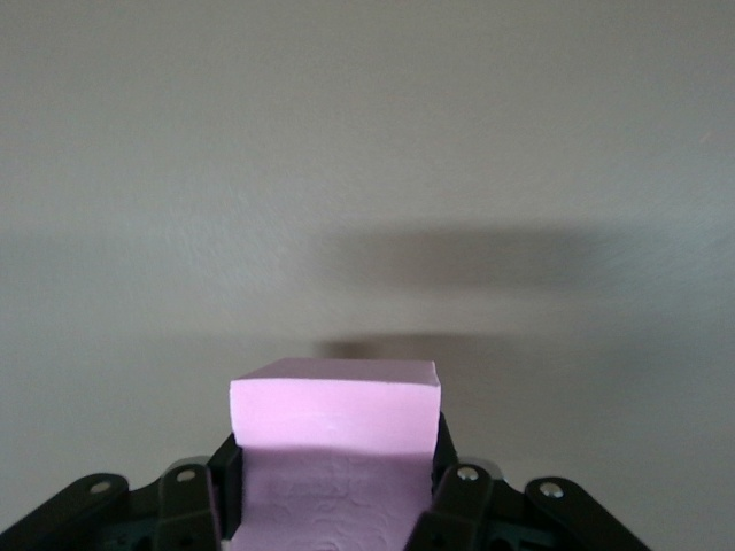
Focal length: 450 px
What's the distance from my viewpoint to the pink block near <335, 454>? A rough figure will do.
Answer: Roughly 13 cm from the viewpoint.
Tell me how far into the scene the spot at pixel <417, 350> sits, measured from the camera. A rough figure will do.
Answer: About 22 cm.
Find the distance between the spot at pixel <233, 440> and the pink block near <335, 454>. A rough figure will do.
Answer: Somewhere around 3 cm.
